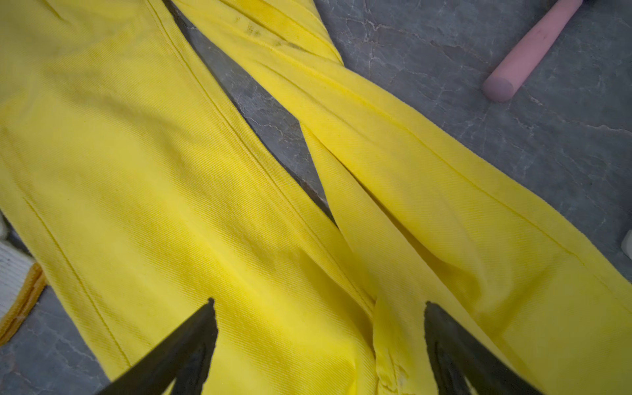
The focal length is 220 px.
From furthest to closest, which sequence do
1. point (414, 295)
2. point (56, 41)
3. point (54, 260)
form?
1. point (56, 41)
2. point (54, 260)
3. point (414, 295)

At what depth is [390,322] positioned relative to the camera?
0.159 metres

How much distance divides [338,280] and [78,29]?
31.9cm

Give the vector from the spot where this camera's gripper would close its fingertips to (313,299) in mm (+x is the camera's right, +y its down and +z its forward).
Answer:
(-2, 26, 78)

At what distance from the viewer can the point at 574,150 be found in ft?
0.672

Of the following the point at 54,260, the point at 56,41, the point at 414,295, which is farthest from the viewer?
the point at 56,41

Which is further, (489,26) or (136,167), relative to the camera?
(489,26)

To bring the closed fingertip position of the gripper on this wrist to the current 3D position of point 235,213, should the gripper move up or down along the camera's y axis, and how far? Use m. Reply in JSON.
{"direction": "up", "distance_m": 0.036}

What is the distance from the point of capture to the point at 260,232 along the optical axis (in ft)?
0.602

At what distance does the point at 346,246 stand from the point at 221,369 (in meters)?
0.132

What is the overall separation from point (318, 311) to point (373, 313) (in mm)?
43

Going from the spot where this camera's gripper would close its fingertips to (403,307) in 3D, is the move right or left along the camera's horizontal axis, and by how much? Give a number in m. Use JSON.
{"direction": "right", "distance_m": 0.061}

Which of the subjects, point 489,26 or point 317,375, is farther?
point 489,26

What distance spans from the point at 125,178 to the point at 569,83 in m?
0.418

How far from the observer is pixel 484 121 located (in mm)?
207

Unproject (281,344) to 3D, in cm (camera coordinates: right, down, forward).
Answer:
(-2.7, 11.2, 17.6)

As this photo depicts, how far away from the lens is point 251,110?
0.658 feet

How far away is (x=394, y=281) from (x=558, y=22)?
0.262 meters

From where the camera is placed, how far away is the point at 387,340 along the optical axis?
157 millimetres

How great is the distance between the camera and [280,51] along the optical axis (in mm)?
199

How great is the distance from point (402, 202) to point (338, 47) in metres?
0.149

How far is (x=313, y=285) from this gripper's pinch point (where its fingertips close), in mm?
83

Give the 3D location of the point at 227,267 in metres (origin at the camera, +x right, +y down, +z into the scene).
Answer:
(-0.072, 0.056, 0.180)

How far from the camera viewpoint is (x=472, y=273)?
0.176 m

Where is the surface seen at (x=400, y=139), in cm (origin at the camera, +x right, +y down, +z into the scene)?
(7.4, -4.5, 19.4)

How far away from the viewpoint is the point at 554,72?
215mm

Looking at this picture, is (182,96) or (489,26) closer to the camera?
(182,96)
